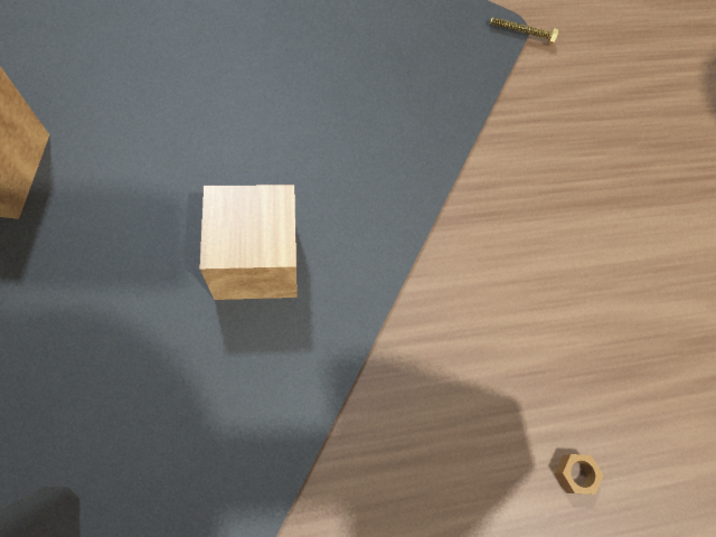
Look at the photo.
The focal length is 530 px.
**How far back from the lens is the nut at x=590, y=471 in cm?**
14.3 cm

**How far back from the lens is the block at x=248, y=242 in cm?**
13.4 cm

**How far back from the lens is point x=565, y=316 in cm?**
16.2 cm

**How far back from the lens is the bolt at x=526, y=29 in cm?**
20.0 cm

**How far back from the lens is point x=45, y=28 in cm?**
18.2 cm

